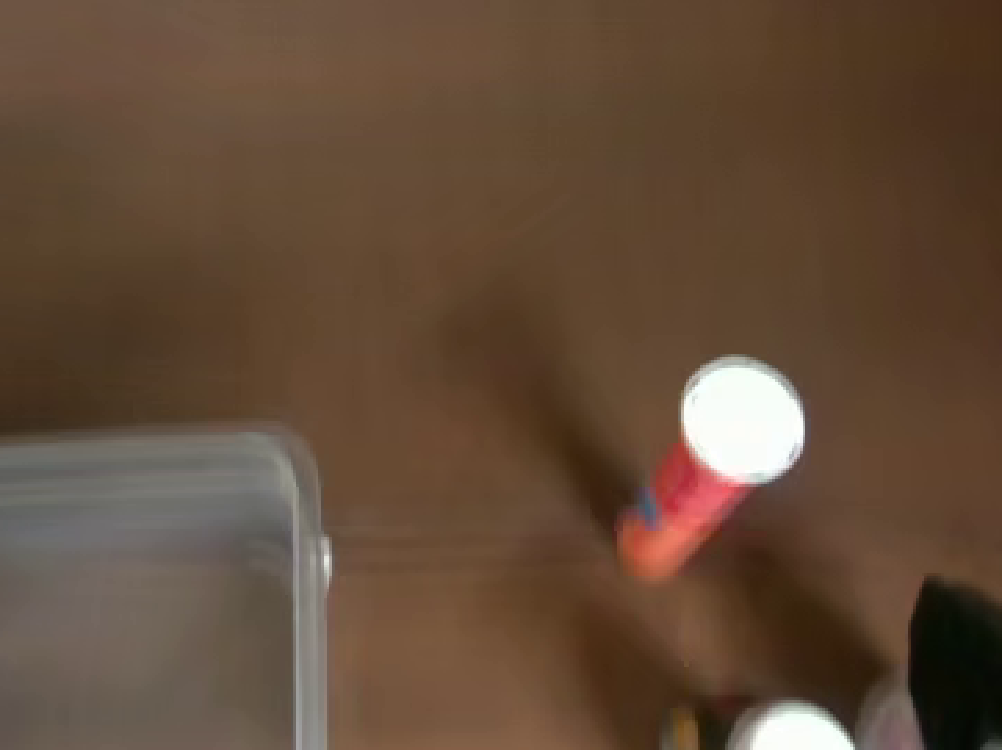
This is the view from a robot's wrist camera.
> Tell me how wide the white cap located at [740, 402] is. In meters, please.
0.034 m
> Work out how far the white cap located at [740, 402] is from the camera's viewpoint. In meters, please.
0.259 m
